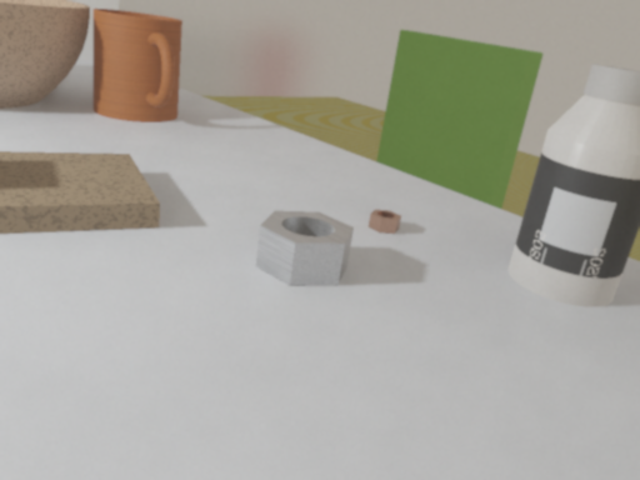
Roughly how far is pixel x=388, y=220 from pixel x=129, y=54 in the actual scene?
Approximately 283 millimeters.

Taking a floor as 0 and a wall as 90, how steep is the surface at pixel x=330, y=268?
Approximately 90 deg.

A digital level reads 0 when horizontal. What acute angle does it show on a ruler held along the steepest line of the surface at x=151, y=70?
Approximately 90 deg.

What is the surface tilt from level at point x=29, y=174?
Approximately 0 deg.

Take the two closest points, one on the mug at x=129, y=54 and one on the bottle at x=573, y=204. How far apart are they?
Approximately 298 millimeters.

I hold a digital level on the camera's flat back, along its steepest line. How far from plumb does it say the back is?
Approximately 22 deg.

